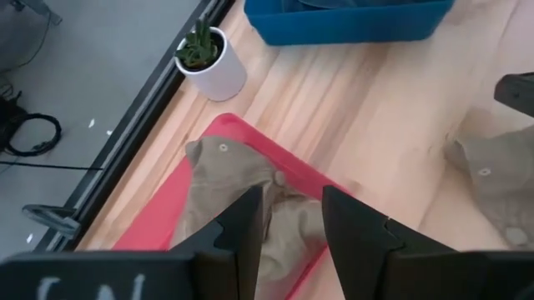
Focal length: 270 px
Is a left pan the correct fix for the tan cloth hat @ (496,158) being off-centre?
No
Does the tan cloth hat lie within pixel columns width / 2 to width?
Yes
